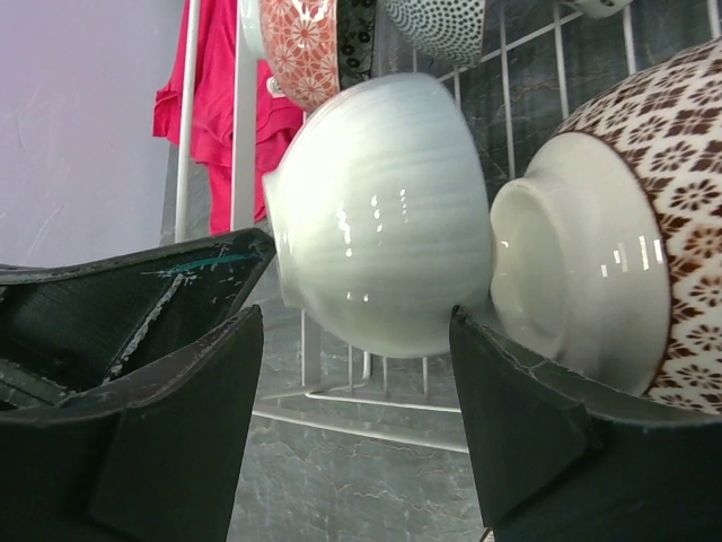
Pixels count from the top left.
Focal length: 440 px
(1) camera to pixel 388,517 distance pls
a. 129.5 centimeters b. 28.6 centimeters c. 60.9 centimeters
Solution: b
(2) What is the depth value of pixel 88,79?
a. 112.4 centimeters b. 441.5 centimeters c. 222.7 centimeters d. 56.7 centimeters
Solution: d
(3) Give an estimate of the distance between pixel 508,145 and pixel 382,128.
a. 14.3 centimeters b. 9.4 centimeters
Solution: a
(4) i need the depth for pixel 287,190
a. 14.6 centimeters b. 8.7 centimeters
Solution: a
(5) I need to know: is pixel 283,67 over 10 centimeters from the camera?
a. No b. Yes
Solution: b
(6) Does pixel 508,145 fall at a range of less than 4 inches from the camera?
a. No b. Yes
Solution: a
